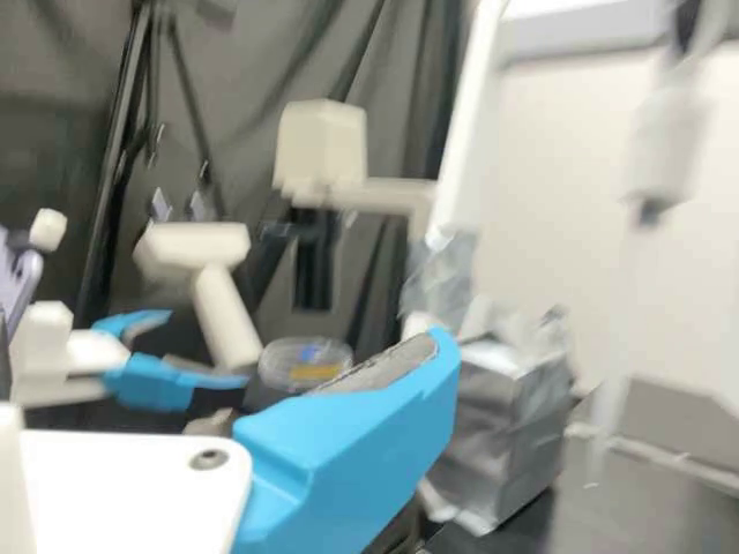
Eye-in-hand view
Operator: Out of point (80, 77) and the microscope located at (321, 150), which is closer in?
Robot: The microscope located at (321, 150)
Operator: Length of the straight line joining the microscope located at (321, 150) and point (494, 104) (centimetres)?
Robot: 17.6 cm
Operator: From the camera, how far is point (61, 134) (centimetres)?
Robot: 87.1 cm
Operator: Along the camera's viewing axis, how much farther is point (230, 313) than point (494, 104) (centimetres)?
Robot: 25.8 cm
